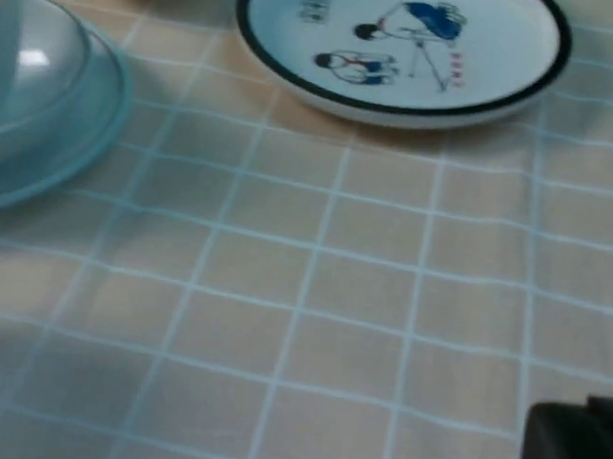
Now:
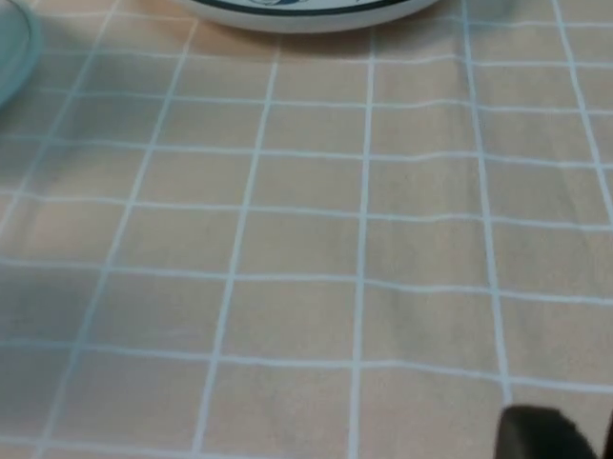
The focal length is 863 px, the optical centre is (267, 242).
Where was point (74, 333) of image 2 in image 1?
[123, 419]
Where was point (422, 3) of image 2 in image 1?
[500, 113]
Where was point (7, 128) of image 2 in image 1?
[85, 182]
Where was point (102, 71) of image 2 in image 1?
[181, 133]
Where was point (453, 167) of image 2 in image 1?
[501, 296]
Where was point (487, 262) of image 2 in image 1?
[518, 408]
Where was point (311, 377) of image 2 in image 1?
out of view
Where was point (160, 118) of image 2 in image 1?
[230, 195]
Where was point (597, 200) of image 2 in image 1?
out of view
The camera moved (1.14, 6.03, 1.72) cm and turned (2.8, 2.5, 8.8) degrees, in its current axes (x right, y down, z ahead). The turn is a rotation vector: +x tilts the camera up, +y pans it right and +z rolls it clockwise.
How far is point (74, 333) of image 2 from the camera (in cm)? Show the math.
In image 1: (123, 419)
Lens distortion: small
Corrected for the turn = (123, 419) rotated by (-2.8, -2.5, -8.8) degrees = (115, 488)
Disparity in y = 488 - 333 = 155 px
Pixels from centre = 488 - 242 = 246 px
Depth = (focal length * move down - pixels from centre * move ahead) / disparity = (863 * 6.03 - 246 * 1.72) / 155 = (5203.89 - 423.12) / 155 = 4780.77 / 155 = 30.8 cm
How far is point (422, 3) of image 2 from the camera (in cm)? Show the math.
In image 1: (500, 113)
Lens distortion: small
Corrected for the turn = (500, 113) rotated by (-2.8, -2.5, -8.8) degrees = (440, 126)
Disparity in y = 126 - 3 = 123 px
Pixels from centre = 126 - 242 = -116 px
Depth = (focal length * move down - pixels from centre * move ahead) / disparity = (863 * 6.03 - (-116) * 1.72) / 123 = (5203.89 - (-199.52)) / 123 = 5403.41 / 123 = 43.9 cm
